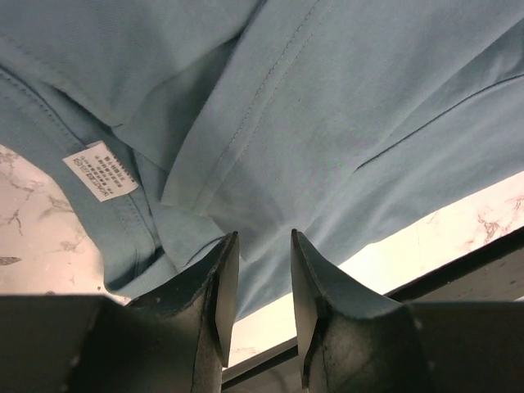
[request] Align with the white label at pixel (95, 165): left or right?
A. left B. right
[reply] A
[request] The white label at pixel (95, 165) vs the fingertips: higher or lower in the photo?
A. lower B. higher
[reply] B
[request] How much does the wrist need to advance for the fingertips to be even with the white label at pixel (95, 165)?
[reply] 1.5 centimeters.
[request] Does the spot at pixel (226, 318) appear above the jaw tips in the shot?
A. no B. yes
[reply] A
